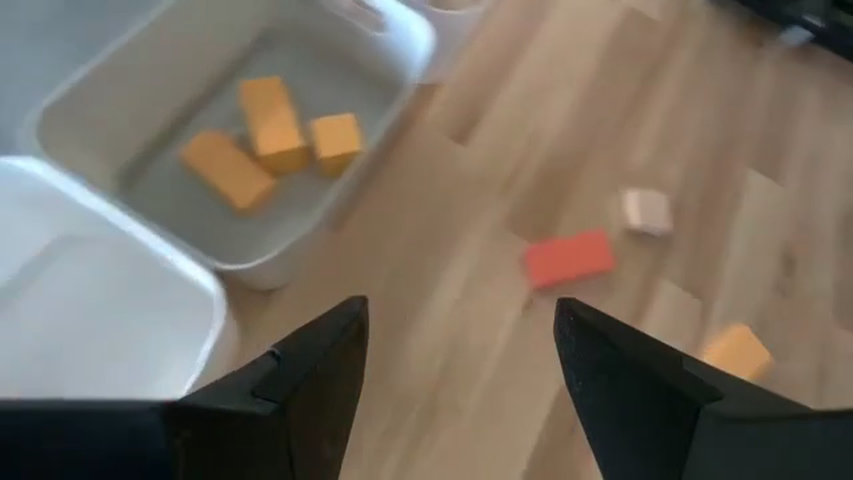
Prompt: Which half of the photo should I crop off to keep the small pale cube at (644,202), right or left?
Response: left

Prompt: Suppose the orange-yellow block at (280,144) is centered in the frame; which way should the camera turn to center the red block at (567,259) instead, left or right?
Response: right

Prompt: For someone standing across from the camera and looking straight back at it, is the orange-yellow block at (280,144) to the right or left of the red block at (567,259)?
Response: right

